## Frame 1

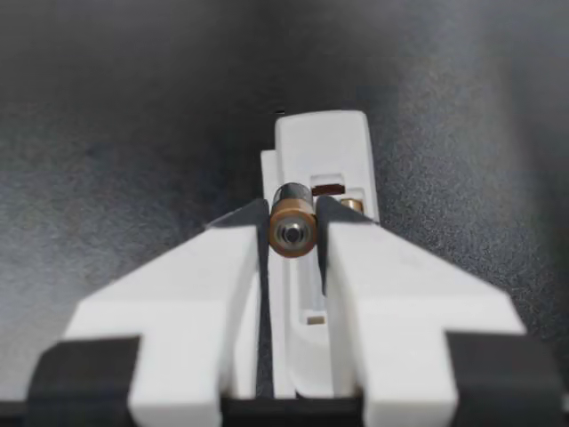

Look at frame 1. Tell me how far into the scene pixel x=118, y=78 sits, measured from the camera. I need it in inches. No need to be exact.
13 in.
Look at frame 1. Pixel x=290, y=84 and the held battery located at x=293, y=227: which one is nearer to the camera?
The held battery located at x=293, y=227.
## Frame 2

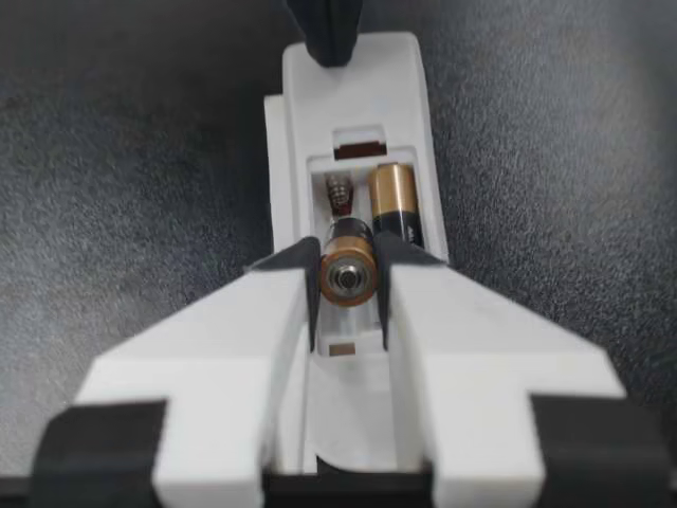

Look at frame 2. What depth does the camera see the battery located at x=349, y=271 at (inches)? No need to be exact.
5 in.
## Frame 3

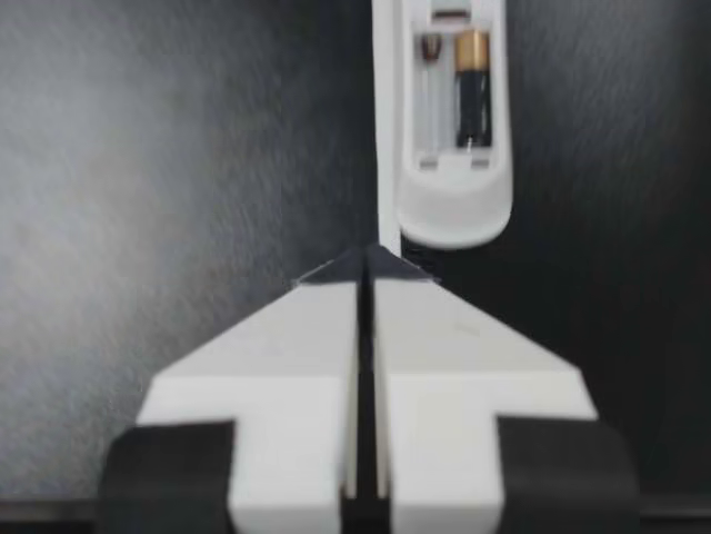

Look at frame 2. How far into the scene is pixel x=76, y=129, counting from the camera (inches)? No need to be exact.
9 in.
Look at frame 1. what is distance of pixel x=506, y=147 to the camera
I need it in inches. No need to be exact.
11 in.
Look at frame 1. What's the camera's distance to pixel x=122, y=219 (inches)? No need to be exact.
11 in.
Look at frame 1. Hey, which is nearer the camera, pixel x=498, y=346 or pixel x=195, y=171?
Pixel x=498, y=346.
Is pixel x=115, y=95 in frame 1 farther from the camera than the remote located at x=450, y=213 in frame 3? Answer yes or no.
Yes.
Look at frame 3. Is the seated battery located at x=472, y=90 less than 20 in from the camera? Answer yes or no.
Yes.
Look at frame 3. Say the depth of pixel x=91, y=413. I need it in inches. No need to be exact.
12 in.
